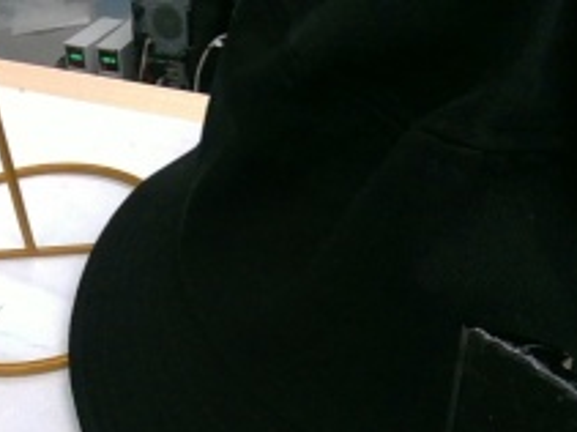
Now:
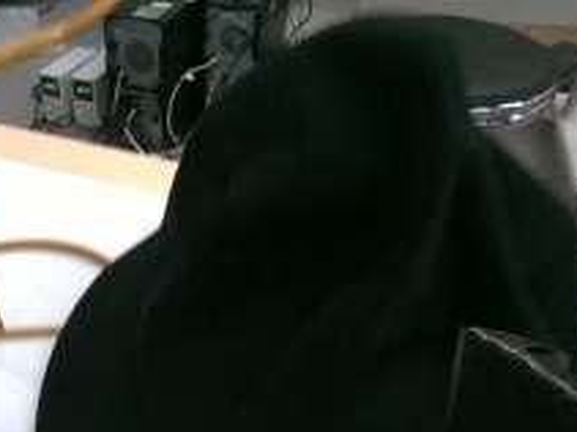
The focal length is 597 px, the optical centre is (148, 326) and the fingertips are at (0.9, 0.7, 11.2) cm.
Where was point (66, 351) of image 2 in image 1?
[98, 270]
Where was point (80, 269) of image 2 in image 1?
[112, 190]
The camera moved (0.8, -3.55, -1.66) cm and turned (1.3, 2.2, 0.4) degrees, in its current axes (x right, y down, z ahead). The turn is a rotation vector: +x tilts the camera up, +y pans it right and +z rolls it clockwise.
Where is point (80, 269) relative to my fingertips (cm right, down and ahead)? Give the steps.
In image 1: (112, 190)
Lens distortion: small
Corrected for the turn = (112, 190) rotated by (-1.3, -2.2, -0.4) degrees = (88, 204)
Parallax in y = 204 - 269 = -65 px
Pixels from centre = 204 - 326 = -122 px
Depth = (focal length · move down - pixels from centre · move ahead) / parallax = (597 · (-3.55) - (-122) · (-1.66)) / (-65) = (-2119.35 - 202.52) / (-65) = -2321.87 / (-65) = 35.7 cm
Right of the camera = (x - centre x) · depth / focal length = (80 - 148) · 35.7 / 597 = -4.1 cm
Down from the camera = (y - centre y) · depth / focal length = (269 - 326) · 35.7 / 597 = -3.4 cm
Offset = (right, down, depth) - fingertips = (-4.1, -3.4, 35.7) - (0.9, 0.7, 11.2) = (-5.0, -4.1, 24.5) cm
Between the fingers? no
